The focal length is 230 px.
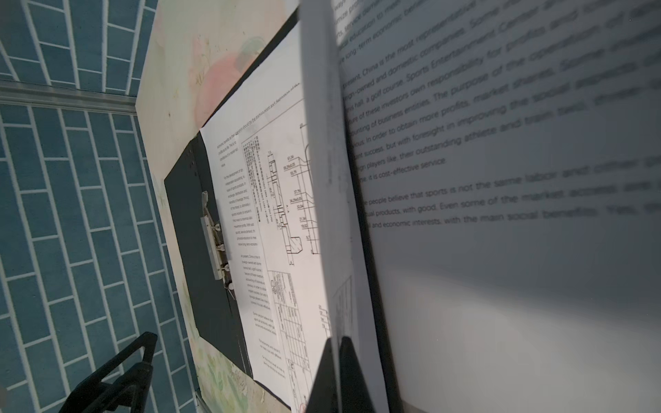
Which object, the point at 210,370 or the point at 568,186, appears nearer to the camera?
the point at 568,186

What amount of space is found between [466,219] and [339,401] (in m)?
0.080

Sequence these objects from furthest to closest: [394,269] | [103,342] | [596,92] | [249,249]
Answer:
[103,342], [249,249], [394,269], [596,92]

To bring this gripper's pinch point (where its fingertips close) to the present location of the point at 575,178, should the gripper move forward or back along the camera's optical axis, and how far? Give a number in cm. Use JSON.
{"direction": "back", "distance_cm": 1.9}

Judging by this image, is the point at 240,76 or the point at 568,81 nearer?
the point at 568,81

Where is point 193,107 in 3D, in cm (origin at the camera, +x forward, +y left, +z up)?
(29.8, 18.4, 13.0)

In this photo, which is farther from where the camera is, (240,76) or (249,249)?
(249,249)

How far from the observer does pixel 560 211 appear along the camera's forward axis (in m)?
0.079

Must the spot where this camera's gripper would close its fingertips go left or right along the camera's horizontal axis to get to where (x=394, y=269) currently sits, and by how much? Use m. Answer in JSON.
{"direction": "right", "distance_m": 0.034}

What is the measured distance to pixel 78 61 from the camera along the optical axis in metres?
0.441

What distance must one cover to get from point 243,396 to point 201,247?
225 millimetres

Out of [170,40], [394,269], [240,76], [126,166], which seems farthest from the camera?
[126,166]

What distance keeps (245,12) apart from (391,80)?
154 mm

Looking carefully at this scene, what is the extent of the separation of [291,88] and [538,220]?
0.497 feet

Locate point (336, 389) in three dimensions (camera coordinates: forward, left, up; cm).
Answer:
(6.7, 0.0, -4.7)

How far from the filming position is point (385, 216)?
0.415ft

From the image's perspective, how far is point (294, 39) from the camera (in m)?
0.148

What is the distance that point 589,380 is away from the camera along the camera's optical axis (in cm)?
8.1

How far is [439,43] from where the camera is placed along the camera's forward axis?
9.6cm

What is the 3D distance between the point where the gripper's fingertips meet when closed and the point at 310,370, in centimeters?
13.2

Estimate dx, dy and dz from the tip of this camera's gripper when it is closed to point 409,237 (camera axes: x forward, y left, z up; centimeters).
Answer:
(2.5, -3.9, 4.0)

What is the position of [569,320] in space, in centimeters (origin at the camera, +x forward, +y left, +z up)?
(8.2, -8.3, -3.5)

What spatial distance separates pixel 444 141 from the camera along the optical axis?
10.1 centimetres

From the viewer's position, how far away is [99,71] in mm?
477

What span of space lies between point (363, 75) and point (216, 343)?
449 millimetres

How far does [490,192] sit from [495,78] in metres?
0.040

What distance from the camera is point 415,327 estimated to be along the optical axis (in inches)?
4.91
